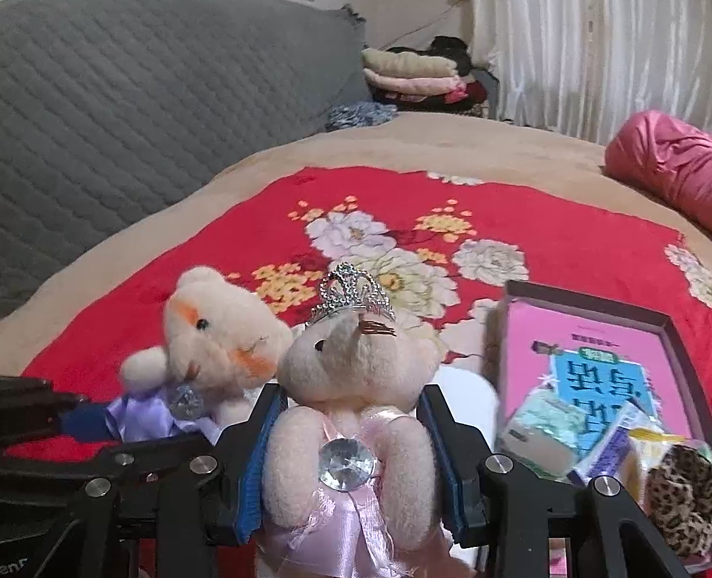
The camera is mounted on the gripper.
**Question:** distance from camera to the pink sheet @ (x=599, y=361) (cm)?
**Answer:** 31.2 cm

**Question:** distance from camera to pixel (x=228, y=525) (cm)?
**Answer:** 6.1 cm

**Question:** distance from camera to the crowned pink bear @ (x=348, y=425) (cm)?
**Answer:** 10.0 cm

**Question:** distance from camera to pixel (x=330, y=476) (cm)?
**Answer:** 8.5 cm

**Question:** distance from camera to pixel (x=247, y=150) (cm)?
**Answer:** 100.3 cm

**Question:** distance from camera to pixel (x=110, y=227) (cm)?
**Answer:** 61.8 cm

